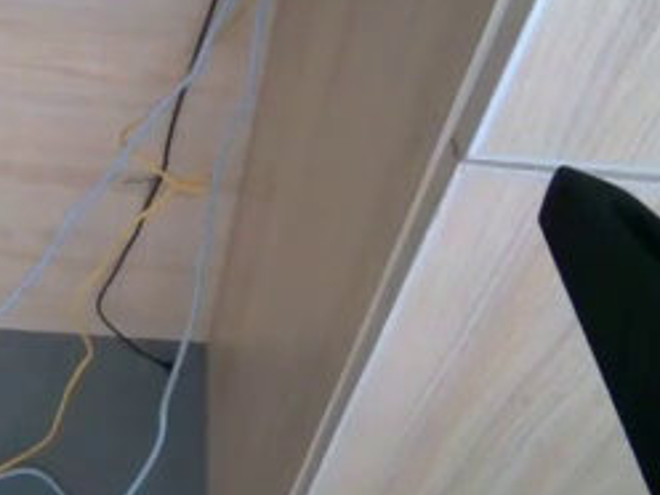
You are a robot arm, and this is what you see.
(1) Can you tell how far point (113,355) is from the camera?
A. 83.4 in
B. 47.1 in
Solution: B
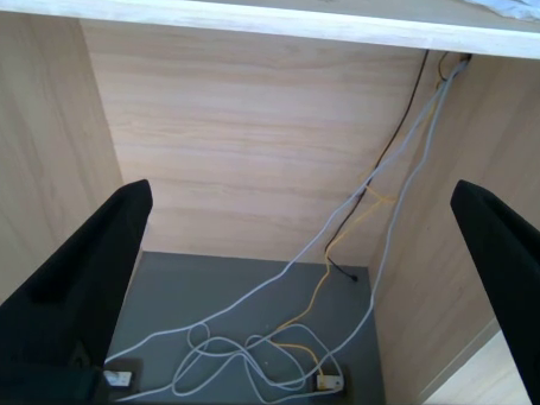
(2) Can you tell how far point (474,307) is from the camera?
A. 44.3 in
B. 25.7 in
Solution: B
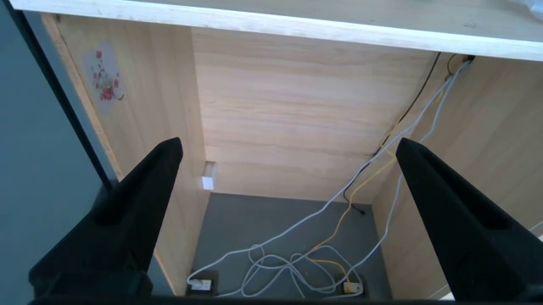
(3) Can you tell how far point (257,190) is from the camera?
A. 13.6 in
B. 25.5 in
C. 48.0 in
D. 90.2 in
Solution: C
